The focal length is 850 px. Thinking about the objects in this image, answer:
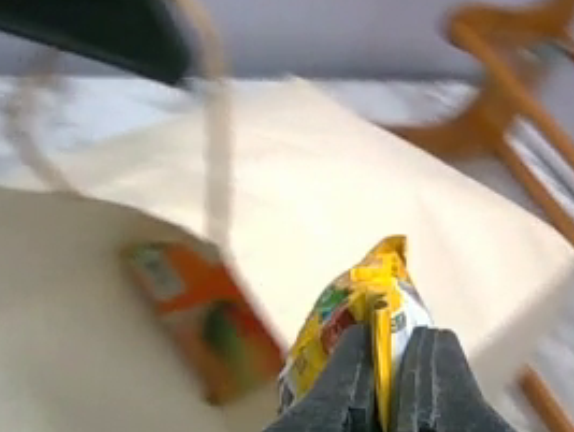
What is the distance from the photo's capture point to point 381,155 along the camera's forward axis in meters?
0.494

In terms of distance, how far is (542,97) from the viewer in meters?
0.695

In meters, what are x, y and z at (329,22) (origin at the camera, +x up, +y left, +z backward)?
(0.199, -0.046, -0.884)

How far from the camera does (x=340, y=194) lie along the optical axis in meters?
0.420

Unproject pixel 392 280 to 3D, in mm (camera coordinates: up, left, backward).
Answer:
(-12, -19, -154)

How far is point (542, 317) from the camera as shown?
1.708ft

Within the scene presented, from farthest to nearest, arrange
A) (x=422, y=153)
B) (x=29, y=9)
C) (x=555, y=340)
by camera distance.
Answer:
1. (x=555, y=340)
2. (x=422, y=153)
3. (x=29, y=9)

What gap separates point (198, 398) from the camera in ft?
1.808

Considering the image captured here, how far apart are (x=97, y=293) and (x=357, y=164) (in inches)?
8.71

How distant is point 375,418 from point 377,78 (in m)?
0.889

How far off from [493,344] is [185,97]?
447 millimetres

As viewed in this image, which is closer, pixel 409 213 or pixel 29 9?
pixel 29 9

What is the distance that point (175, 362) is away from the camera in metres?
0.568

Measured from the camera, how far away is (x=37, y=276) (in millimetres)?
566

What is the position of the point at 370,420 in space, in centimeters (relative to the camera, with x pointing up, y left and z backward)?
(-2.5, -1.0, -10.3)

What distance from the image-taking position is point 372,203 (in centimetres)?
43.0

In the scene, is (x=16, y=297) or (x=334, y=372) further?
(x=16, y=297)

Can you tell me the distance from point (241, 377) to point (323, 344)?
422 mm

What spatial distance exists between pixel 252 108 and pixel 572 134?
0.298 m

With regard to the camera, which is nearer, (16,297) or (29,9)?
(29,9)

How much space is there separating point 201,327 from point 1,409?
0.129 meters

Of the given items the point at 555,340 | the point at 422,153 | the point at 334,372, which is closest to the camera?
the point at 334,372

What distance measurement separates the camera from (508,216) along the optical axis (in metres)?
0.519
